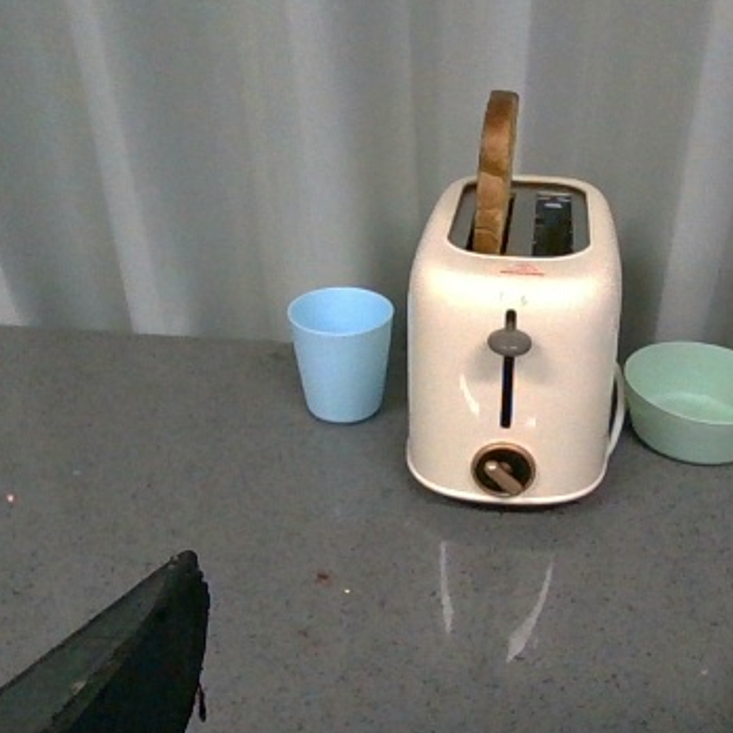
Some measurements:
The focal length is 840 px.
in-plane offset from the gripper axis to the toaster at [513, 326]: 0.6 in to the right, 5.1 in down
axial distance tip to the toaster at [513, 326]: 14.1 in
